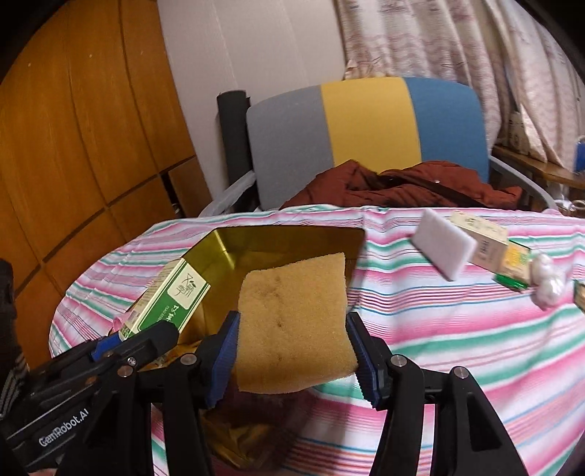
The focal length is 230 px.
Give me the range from the camera to the spot at pixel <218, 235>.
Answer:
~39.2 cm
Which is farther away in this picture, the spot at pixel <403, 304> or the spot at pixel <256, 447>?
Answer:
the spot at pixel <403, 304>
what is distance of the spot at pixel <216, 143> to the camera
Answer:
~122.1 cm
The spot at pixel <378, 76> — depth?
Answer:
~76.8 cm
